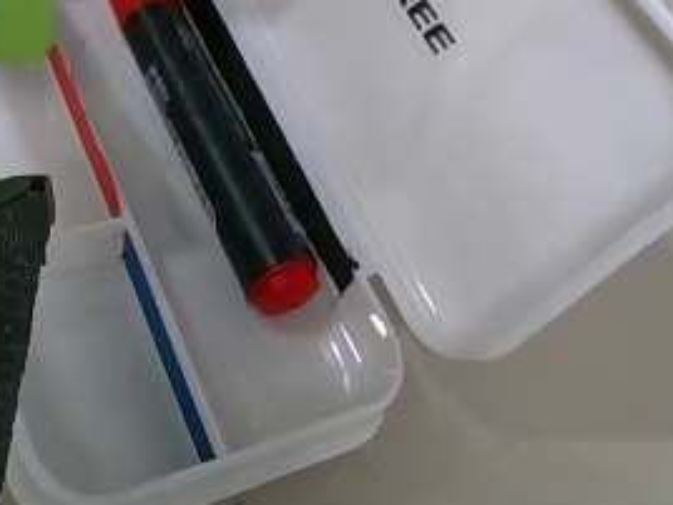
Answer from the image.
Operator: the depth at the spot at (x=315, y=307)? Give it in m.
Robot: Approx. 0.243 metres.
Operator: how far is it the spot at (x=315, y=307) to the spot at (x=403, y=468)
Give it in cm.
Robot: Approx. 4.2 centimetres.
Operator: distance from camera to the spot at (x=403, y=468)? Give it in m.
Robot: Approx. 0.234 metres.
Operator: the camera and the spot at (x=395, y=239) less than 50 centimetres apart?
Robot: Yep.
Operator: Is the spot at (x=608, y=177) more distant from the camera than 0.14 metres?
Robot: Yep.
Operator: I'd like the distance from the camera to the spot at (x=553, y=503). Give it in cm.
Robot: Approx. 24.0 centimetres.
